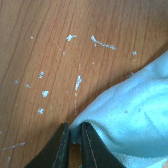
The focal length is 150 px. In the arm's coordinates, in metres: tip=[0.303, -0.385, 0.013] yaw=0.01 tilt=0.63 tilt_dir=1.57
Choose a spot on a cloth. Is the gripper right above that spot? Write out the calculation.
Cloth: pixel (141, 112)
Spot straight below the gripper: (75, 132)
Error right in the image ~ 0.040 m
Error up in the image ~ 0.013 m
Image right, in the arm's axes = (cos(yaw), sin(yaw)) = (cos(0.01), sin(0.01)) = (1.000, 0.010)
Image up, in the arm's axes = (-sin(yaw), cos(yaw)) = (-0.010, 1.000)
Move = error right * image right + error up * image up = 0.040 * (1.000, 0.010) + 0.013 * (-0.010, 1.000) = (0.040, 0.013) m
Target = tip + move = (0.303, -0.385) + (0.040, 0.013) = (0.343, -0.372) m
Distance to move = sqrt(0.040**2 + 0.013**2) = 0.042 m
Lined up (within 0.02 m)? 0.042 >= 0.02, so no
